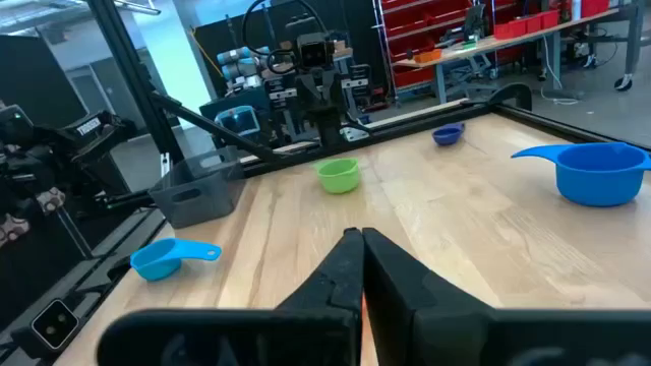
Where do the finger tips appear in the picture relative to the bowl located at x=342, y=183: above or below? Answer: below
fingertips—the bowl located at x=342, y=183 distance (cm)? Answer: 37.8
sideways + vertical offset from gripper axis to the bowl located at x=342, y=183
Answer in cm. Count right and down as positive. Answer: (1.1, 11.3)
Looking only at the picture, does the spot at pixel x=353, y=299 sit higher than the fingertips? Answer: no
